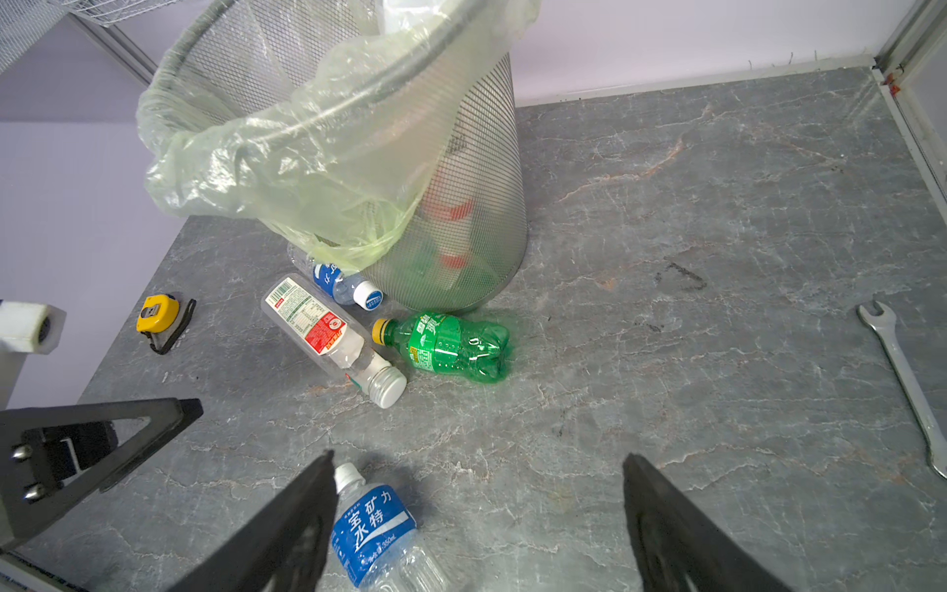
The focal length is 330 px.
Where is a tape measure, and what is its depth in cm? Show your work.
Position in the image: (163, 321)
Endpoints: (140, 311), (184, 330)
Span in the image = √((184 - 140)² + (330 - 311)²) = 48 px
True span ≈ 8.0 cm
Depth = focal length · true span / span in the image = 330 · 8.0 / 48 = 55.0 cm
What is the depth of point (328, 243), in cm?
24.7
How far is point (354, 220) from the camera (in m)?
0.220
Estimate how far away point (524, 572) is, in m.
0.292
